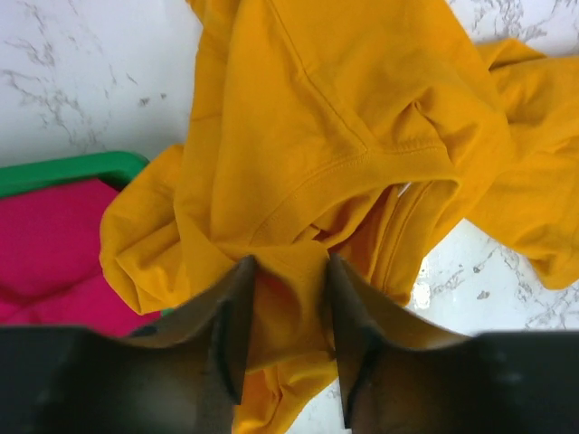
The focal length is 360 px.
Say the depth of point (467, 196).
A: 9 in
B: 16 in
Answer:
A: 9 in
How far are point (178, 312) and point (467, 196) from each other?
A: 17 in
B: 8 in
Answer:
B: 8 in
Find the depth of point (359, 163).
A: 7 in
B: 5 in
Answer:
A: 7 in
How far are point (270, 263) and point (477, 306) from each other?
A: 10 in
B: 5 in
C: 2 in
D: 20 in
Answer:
A: 10 in
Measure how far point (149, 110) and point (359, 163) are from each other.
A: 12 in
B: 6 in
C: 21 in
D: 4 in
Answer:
B: 6 in
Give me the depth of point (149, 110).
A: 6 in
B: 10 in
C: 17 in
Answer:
B: 10 in
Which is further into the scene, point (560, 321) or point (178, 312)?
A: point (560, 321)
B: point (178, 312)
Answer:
A: point (560, 321)
